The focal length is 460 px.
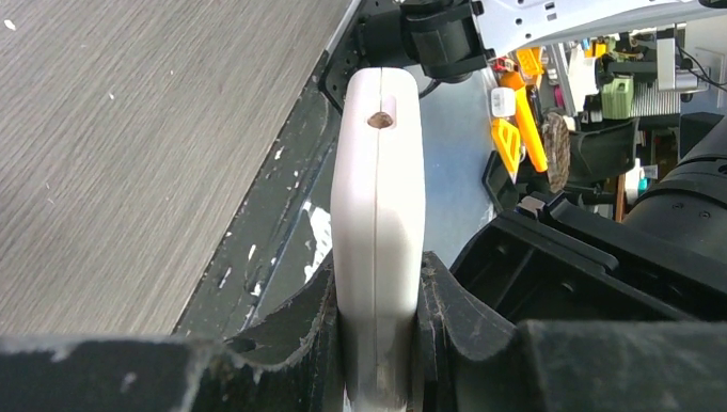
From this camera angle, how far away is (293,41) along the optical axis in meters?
0.448

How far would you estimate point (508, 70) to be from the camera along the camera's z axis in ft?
2.979

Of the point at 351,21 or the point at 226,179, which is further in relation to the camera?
the point at 351,21

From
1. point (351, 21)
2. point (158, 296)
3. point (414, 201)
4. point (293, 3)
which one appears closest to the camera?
point (414, 201)

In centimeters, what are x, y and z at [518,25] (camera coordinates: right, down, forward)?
(14.7, -17.2, 42.3)

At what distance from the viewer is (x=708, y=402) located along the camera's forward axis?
2.9 centimetres

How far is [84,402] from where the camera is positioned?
0.106ft

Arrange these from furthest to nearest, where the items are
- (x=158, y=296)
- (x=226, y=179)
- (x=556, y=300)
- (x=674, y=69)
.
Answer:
(x=674, y=69), (x=226, y=179), (x=158, y=296), (x=556, y=300)

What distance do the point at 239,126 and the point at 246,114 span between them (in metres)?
0.013

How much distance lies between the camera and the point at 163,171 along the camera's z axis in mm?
344

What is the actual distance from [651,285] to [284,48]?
1.260 ft

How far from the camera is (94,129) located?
0.305 m

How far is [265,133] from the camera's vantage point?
421 mm

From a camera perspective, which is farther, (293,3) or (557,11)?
(293,3)

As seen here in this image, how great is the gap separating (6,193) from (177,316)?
13.8 cm

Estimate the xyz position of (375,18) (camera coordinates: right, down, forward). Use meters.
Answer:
(0.013, -0.207, 0.504)

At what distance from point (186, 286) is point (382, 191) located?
1.046 ft

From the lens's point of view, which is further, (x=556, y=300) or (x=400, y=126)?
(x=556, y=300)

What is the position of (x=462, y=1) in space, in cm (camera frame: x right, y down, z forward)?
(9.4, -19.4, 42.5)

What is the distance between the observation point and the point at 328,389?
9.3cm

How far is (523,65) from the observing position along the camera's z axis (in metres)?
0.994

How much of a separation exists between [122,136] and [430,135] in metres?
0.445

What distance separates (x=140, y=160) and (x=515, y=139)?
77.6 cm
